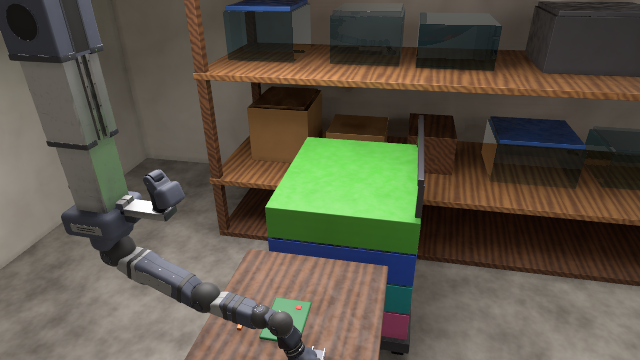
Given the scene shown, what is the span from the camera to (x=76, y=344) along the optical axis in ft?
8.19

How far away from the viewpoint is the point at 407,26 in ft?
11.58

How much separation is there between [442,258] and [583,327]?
3.072 ft

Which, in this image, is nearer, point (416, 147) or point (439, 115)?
point (416, 147)

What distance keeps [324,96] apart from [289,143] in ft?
2.86

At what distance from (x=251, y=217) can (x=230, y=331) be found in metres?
1.95

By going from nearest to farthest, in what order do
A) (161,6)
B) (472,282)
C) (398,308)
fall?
(398,308) < (472,282) < (161,6)

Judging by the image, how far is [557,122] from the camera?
322.1 centimetres

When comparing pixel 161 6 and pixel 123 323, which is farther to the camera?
pixel 161 6

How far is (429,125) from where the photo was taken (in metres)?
3.28

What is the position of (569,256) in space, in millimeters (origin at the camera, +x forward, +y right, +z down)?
(3074, 1820, 558)

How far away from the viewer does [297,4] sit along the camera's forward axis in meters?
3.02

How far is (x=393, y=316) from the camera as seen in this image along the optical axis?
2.27m

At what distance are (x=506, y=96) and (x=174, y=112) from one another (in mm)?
3216

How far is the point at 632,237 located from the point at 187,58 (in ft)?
13.53

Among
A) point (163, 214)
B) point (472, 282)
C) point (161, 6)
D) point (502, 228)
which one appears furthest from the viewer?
point (161, 6)

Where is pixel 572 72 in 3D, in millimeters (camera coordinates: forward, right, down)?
(2635, 1579, -672)

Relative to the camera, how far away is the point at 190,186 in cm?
415.7

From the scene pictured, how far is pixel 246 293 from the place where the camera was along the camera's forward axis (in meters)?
1.84

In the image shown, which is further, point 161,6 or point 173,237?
point 161,6

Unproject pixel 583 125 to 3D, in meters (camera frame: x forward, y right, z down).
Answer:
(3.610, 2.258, -0.467)

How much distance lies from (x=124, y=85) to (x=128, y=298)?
237.2 cm

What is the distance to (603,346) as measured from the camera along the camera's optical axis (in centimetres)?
244.0
